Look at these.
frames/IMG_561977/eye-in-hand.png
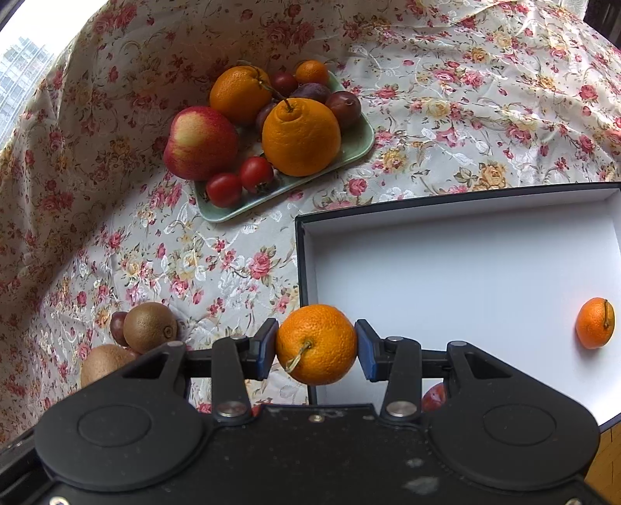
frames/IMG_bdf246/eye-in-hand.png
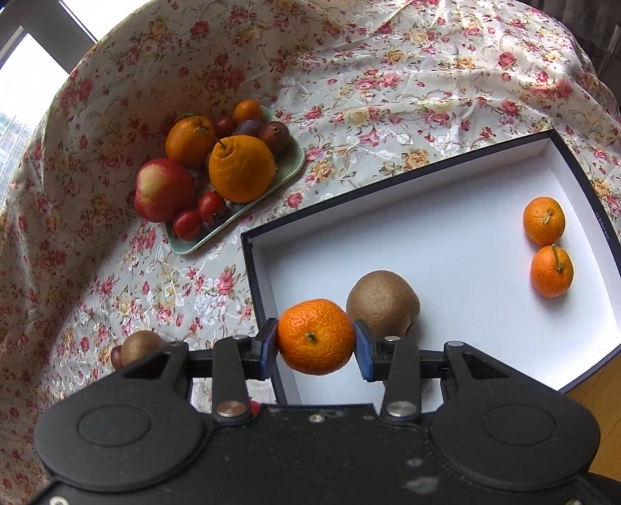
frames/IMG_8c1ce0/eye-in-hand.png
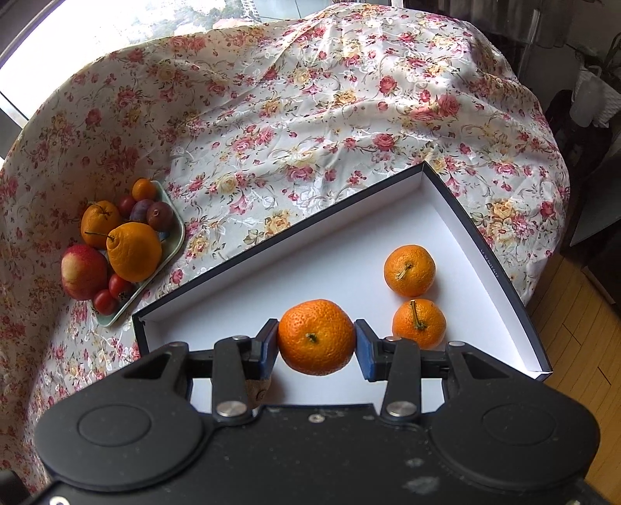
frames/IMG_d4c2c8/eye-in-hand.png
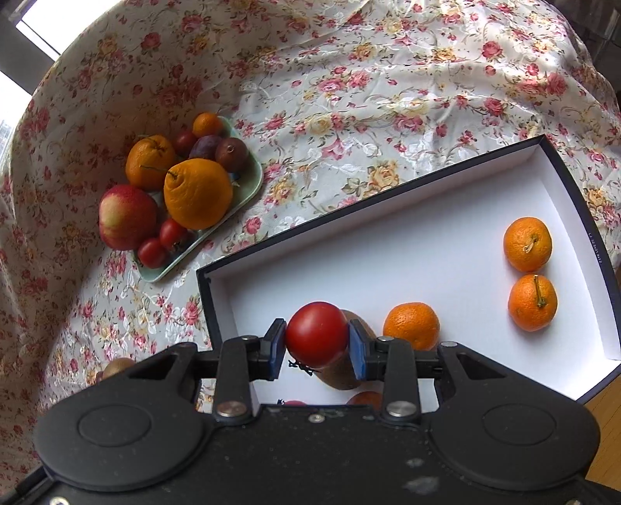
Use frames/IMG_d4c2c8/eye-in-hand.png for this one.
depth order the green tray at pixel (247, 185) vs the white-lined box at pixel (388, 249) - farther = green tray
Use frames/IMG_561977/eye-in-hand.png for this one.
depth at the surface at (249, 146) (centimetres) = 28.1
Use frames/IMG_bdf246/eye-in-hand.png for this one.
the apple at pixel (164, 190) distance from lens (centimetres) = 26.2
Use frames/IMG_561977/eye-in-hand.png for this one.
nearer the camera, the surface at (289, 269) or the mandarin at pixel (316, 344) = mandarin at pixel (316, 344)
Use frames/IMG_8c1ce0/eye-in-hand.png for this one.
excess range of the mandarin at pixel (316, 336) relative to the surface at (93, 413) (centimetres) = 7.1
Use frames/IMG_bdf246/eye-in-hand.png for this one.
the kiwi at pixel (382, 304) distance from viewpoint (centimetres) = 18.8
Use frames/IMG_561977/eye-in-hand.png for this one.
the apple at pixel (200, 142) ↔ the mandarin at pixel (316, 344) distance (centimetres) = 19.7
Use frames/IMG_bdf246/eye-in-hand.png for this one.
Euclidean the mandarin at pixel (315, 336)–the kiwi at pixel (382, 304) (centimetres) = 8.6
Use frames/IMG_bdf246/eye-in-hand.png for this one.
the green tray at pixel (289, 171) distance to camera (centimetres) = 29.2
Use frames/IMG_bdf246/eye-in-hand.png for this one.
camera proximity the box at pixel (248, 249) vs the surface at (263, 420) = surface at (263, 420)
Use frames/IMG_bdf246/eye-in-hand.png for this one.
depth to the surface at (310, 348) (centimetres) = 11.2
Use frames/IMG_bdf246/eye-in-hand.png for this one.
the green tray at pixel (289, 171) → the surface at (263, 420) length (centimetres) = 26.8
